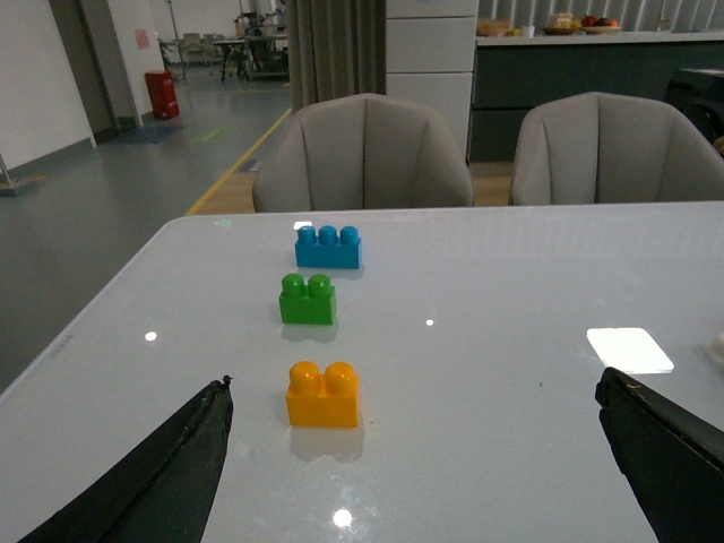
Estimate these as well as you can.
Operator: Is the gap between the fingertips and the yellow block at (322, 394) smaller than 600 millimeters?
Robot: yes
